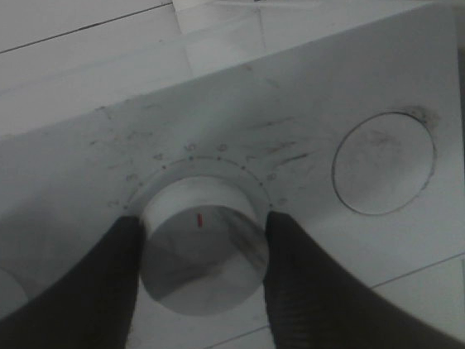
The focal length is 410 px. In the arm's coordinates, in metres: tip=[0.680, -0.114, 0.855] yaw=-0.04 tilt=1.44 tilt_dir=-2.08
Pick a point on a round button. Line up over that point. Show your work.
Round button: at (383, 166)
Spot straight below the gripper: (200, 245)
Gap right in the picture ≈ -0.007 m (measured parallel to the ground, though from here the point appears right of the landing spot)
Gap up in the picture ≈ -0.009 m (measured parallel to the ground, though from here the point appears above the landing spot)
Picture right, in the arm's axes = (cos(yaw), sin(yaw)) = (cos(-0.04), sin(-0.04)) = (0.999, -0.040)
Picture up, in the arm's axes = (-sin(yaw), cos(yaw)) = (0.040, 0.999)
Move = gap right × picture right + gap up × picture up = -0.007 × (0.999, -0.040) + (-0.009) × (0.040, 0.999) = (-0.007, -0.009) m
Target = tip + move = (0.680, -0.114) + (-0.007, -0.009) = (0.673, -0.123) m
Distance to move = √((-0.007)² + (-0.009)²) = 0.011 m
Lined up already (within 0.02 m)? 0.011 < 0.02, so yes
